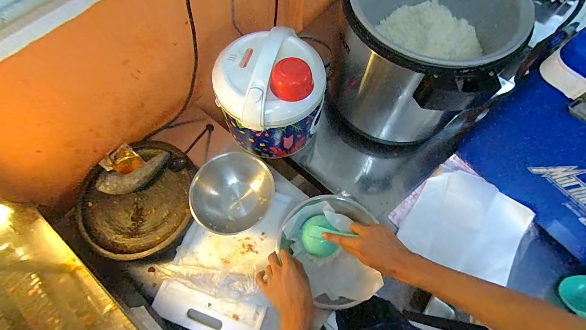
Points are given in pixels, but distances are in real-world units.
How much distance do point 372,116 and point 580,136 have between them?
1.436 ft

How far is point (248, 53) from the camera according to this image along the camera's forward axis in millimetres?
611

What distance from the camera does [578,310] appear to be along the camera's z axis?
1.929ft

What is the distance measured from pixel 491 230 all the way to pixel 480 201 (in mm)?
75

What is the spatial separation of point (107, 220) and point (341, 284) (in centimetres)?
58.2

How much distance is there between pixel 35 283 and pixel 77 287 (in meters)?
0.088

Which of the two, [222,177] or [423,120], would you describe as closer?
[222,177]

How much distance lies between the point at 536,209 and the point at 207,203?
2.581ft

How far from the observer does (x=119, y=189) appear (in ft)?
2.142

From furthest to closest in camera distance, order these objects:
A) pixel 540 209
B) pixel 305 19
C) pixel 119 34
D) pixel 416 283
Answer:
pixel 305 19, pixel 540 209, pixel 119 34, pixel 416 283

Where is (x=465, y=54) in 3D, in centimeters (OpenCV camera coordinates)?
(43.3, -27.8, 68.7)

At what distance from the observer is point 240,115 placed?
1.891 ft

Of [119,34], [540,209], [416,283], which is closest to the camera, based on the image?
[416,283]

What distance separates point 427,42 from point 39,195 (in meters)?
1.024

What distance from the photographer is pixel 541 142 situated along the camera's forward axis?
0.559m

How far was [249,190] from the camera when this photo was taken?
27.87 inches

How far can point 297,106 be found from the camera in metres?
0.640

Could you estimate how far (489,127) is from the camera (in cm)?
66.2

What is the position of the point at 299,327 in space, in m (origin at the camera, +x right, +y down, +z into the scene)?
(0.010, 0.281, 0.471)

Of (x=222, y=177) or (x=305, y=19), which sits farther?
(x=305, y=19)

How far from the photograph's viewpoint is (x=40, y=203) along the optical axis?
0.605 metres

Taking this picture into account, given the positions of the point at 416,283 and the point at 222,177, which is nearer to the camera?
the point at 416,283

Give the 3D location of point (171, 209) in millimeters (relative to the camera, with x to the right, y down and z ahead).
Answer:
(-300, 110, 675)
